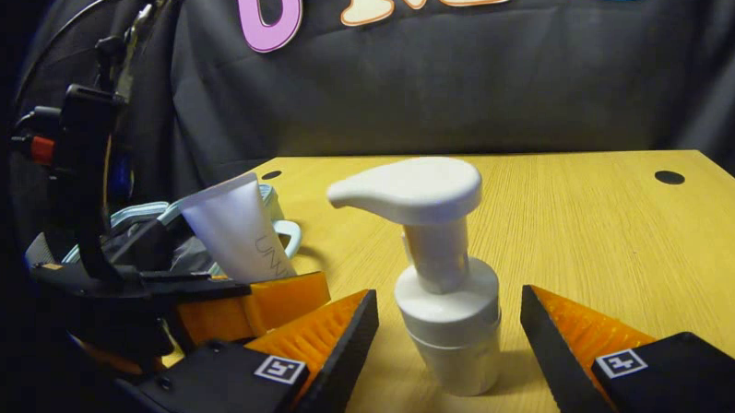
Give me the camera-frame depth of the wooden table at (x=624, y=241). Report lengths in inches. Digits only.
9.4
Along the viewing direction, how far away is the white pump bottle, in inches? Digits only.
4.4
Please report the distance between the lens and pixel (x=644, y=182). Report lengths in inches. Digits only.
12.3
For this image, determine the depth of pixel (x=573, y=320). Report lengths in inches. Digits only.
3.7
